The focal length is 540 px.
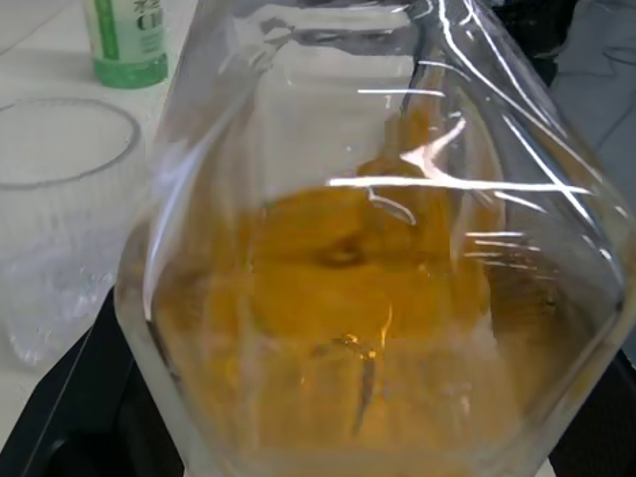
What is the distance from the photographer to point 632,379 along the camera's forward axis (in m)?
0.07

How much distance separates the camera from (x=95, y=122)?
215 millimetres

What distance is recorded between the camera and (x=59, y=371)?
6.6cm

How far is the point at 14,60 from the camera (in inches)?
17.86

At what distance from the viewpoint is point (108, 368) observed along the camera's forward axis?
2.59 inches

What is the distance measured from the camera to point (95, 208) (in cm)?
18.1

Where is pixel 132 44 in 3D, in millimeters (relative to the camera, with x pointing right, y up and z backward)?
(-149, 155, -413)

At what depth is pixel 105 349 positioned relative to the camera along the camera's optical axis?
0.07 meters

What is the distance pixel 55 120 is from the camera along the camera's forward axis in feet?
0.70

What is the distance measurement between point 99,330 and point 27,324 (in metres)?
0.16

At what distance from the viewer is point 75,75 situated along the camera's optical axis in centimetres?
44.2

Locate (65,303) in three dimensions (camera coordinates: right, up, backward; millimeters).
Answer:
(-94, -24, -198)

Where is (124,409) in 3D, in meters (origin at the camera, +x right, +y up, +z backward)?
(-0.023, -0.020, -0.063)
